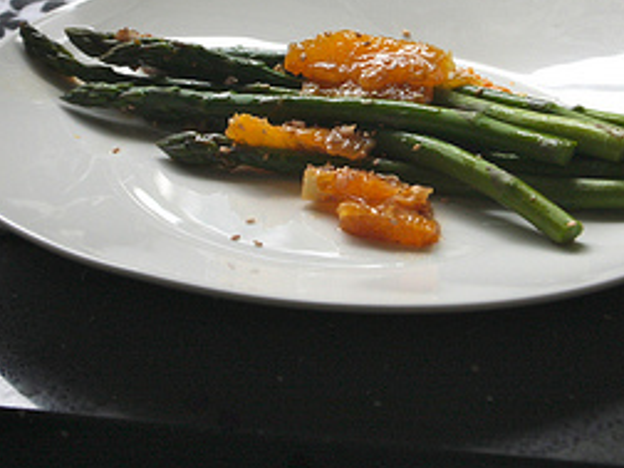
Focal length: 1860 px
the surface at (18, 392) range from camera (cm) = 54.6
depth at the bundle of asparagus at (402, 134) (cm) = 60.9
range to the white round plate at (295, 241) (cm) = 57.8
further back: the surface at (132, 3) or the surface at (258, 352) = surface at (132, 3)
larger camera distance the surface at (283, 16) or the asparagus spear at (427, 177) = surface at (283, 16)
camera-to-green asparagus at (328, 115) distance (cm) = 62.0
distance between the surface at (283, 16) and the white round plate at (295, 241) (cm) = 14.6
